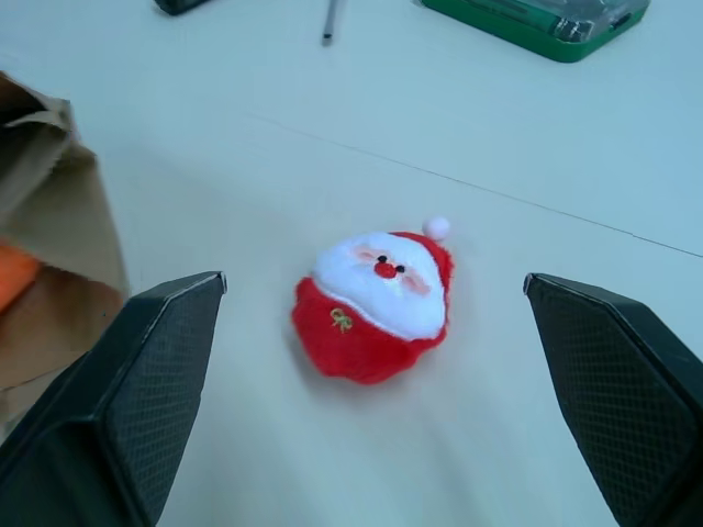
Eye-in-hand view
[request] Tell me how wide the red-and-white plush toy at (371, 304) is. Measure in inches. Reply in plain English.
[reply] The true width of the red-and-white plush toy at (371, 304) is 2.7 inches.
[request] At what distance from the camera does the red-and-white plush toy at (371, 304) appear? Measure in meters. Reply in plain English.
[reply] The depth of the red-and-white plush toy at (371, 304) is 0.180 meters.
